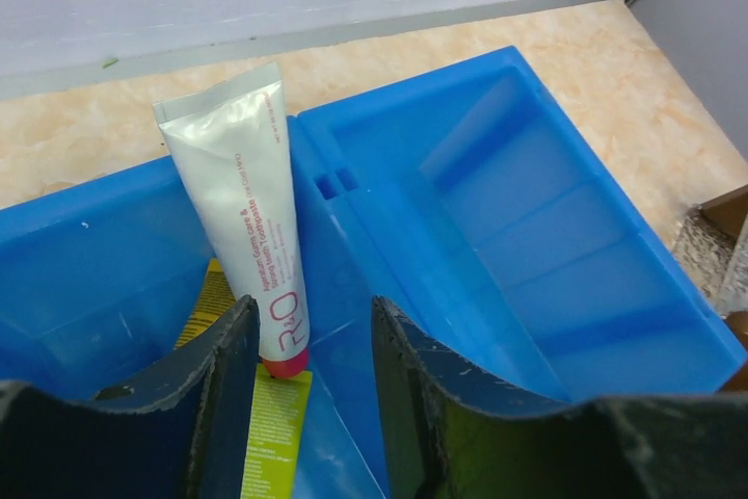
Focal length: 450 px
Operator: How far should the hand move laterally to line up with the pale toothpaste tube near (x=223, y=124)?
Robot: Roughly 3.2 cm to the left for the pale toothpaste tube near (x=223, y=124).
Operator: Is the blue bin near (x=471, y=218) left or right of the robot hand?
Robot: I'm going with right.
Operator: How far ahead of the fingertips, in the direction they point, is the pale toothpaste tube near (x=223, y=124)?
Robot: Roughly 5.4 cm.
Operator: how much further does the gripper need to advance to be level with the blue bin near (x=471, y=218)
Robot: Close to 14.4 cm.
